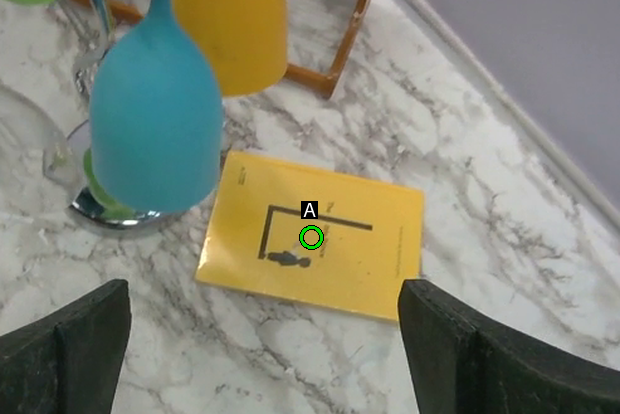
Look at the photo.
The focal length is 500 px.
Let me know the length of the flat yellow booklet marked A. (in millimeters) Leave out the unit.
216
